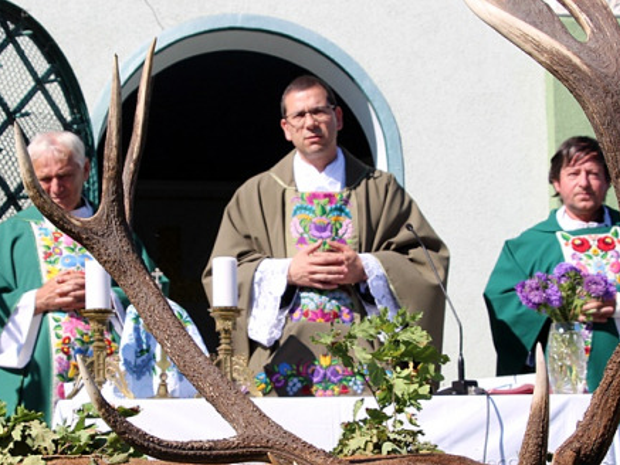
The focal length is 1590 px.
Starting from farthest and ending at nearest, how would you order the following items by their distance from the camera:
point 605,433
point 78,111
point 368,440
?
point 78,111 > point 368,440 > point 605,433

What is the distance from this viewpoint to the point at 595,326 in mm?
6142

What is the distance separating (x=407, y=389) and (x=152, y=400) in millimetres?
980

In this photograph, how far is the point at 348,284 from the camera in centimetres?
612

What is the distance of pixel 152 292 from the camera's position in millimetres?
3939

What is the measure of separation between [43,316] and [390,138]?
2571 mm

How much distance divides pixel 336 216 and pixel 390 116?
174cm

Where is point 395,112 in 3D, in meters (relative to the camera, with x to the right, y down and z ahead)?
(0.44, -0.62, 8.29)

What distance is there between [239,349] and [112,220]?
226 cm

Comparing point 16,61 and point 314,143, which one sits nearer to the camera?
point 314,143

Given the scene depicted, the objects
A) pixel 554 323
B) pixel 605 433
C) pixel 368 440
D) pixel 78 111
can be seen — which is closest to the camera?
pixel 605 433

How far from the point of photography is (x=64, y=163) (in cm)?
624

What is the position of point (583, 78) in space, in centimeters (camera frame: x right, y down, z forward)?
(61, -34, 356)

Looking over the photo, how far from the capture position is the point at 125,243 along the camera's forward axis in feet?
13.2

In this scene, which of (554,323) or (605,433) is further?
(554,323)

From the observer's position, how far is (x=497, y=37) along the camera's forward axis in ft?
27.8

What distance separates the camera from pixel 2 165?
797 cm

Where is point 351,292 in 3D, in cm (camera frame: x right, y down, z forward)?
(16, 24, 621)

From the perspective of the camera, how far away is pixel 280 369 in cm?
615

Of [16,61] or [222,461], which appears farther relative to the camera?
[16,61]

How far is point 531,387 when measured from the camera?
18.0 feet

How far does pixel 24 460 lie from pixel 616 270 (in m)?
3.05

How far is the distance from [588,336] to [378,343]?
2.59ft
